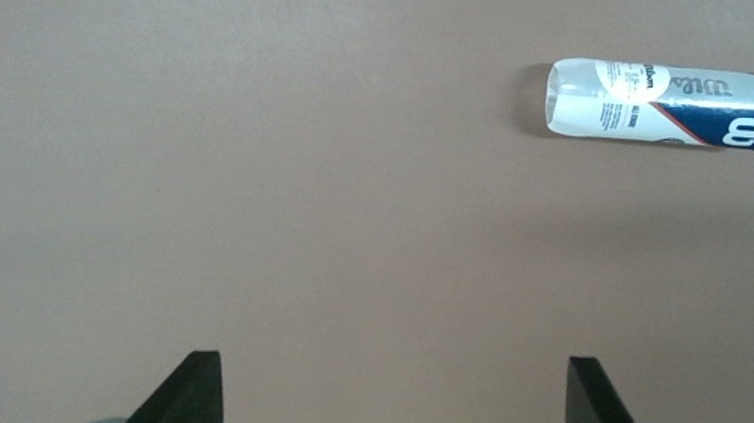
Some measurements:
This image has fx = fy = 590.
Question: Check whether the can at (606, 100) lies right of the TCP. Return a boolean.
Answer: True

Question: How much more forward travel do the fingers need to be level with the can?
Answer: 38.2 centimetres

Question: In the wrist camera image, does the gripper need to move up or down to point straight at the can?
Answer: Up

